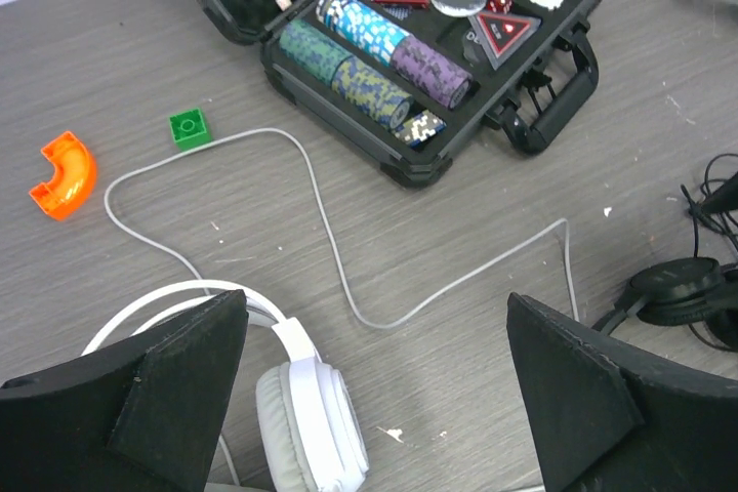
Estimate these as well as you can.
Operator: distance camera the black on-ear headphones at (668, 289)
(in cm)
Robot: 33.2 centimetres.
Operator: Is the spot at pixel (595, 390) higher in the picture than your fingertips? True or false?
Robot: False.
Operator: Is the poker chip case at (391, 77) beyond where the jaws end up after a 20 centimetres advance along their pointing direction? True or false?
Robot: True.
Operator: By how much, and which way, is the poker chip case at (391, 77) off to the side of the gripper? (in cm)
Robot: 1.0 centimetres to the right.
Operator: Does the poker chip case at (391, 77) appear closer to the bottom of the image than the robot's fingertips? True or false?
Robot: False.
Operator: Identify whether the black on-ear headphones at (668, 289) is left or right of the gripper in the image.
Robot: Right.
